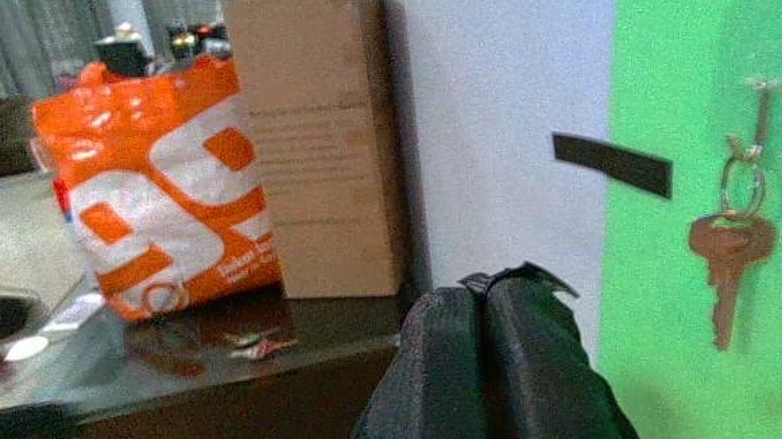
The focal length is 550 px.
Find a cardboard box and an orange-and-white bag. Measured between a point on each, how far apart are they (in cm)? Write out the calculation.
Cardboard box: pixel (316, 133), depth ~ 68.6 cm
Orange-and-white bag: pixel (154, 202), depth ~ 73.5 cm
Offset across the image ~ 24.3 cm
Depth offset = 73.5 - 68.6 = 4.9 cm
Total distance = sqrt(offset across the image**2 + depth offset**2) = sqrt(24.3**2 + 4.9**2) = 24.8 cm
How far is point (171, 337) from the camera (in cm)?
73.5
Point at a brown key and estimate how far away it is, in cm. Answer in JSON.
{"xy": [730, 257], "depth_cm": 20.1}
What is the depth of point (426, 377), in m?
0.066
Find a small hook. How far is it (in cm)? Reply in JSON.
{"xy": [762, 92], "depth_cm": 18.2}
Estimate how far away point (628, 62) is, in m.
0.251
